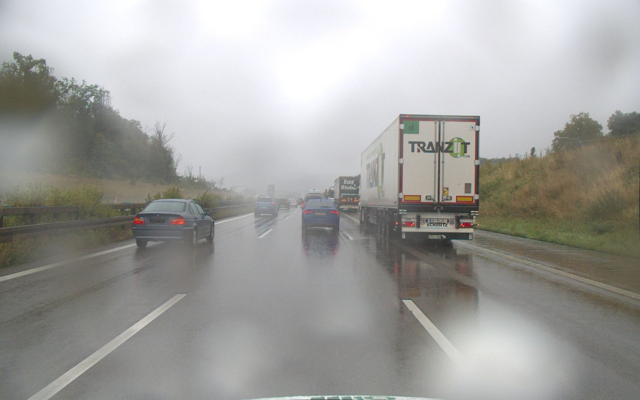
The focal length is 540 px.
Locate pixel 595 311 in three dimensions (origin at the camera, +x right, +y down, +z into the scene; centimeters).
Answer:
(380, 153, 757)

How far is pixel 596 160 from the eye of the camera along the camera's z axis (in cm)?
3074

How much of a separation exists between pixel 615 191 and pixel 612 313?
1884cm

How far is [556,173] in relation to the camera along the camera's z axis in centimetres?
3627

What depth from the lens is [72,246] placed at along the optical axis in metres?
14.7

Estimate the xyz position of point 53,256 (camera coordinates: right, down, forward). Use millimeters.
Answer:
(-6971, 1472, 13824)

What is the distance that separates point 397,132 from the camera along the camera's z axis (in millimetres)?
16943

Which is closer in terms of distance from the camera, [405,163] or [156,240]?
[156,240]

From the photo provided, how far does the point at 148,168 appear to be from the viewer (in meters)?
15.0

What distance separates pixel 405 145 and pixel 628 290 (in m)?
8.77

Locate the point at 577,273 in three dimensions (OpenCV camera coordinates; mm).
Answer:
(5277, 1534, 11243)

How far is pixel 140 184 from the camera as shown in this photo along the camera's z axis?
1514 cm

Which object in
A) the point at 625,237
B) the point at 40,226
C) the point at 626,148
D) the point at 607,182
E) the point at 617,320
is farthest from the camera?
the point at 626,148

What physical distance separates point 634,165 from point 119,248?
23.6 meters

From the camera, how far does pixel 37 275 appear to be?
1049cm

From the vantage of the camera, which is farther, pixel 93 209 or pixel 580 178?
pixel 580 178

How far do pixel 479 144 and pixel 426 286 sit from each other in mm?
4619

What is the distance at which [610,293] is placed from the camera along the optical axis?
28.7ft

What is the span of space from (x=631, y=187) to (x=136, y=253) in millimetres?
21598

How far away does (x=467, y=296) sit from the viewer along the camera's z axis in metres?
17.0

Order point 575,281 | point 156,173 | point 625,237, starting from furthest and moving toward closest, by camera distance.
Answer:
point 625,237
point 156,173
point 575,281

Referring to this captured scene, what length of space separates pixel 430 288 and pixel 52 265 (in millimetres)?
10732

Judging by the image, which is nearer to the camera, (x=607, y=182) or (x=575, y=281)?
(x=575, y=281)
